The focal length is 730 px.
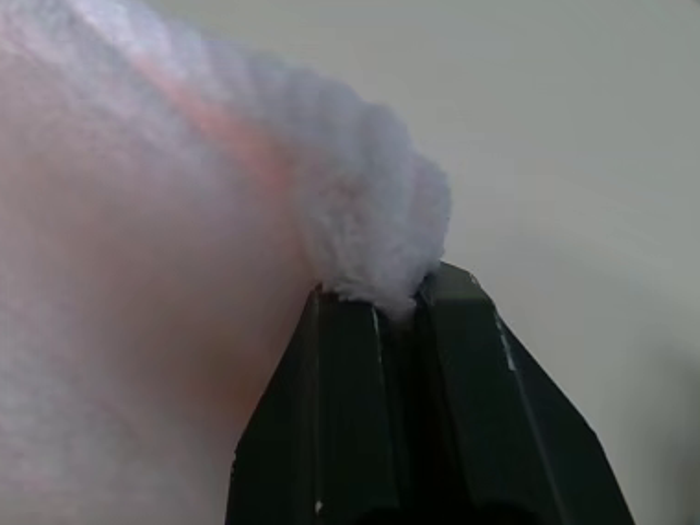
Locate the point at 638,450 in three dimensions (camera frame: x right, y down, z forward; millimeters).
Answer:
(78, 51, 201)

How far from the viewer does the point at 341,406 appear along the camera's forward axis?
0.066m

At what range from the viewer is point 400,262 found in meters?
0.078

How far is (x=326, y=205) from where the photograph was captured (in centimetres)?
8.3

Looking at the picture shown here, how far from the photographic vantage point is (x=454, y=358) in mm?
69

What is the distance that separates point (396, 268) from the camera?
0.255 ft

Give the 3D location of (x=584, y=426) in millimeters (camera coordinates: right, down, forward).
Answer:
(21, 15, 67)

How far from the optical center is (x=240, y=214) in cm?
9.6

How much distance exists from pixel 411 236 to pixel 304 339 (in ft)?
0.056

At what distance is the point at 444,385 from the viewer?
67 mm

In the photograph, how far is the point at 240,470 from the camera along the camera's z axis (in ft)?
0.207

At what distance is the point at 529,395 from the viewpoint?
0.223ft

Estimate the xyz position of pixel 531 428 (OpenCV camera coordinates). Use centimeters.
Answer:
(1.6, 1.4, 6.5)

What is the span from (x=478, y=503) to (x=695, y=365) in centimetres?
19.6
